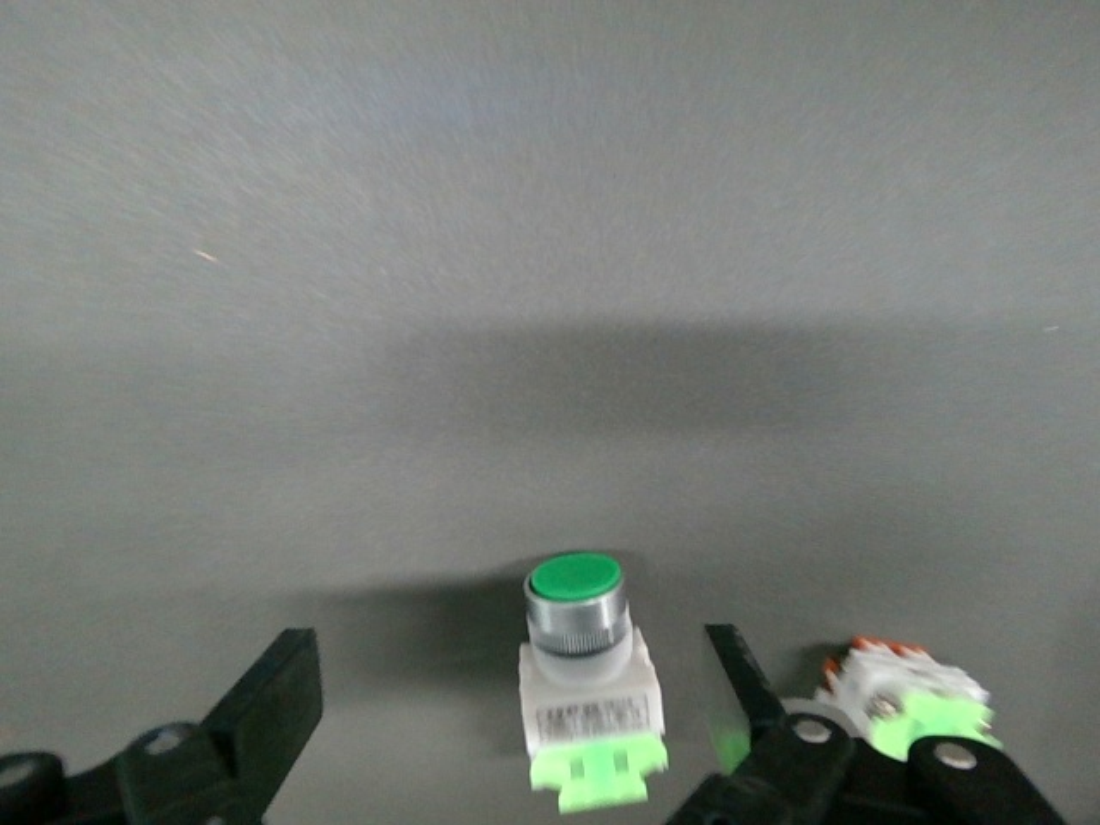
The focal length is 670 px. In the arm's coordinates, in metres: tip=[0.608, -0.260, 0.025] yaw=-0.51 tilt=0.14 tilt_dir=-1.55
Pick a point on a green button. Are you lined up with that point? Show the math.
Green button: pixel (574, 576)
Where the gripper would land: (512, 611)
Error right in the image ≈ 0.017 m
Error up in the image ≈ 0.019 m
Image right, in the arm's axes = (cos(yaw), sin(yaw)) = (cos(-0.51), sin(-0.51)) = (0.873, -0.488)
Image up, in the arm's axes = (-sin(yaw), cos(yaw)) = (0.488, 0.873)
Move = error right × image right + error up × image up = 0.017 × (0.873, -0.488) + 0.019 × (0.488, 0.873) = (0.024, 0.008) m
Target = tip + move = (0.608, -0.260) + (0.024, 0.008) = (0.632, -0.252) m
Distance to move = √(0.024² + 0.008²) = 0.025 m
Lined up (within 0.02 m)? 0.025 ≥ 0.02, so no
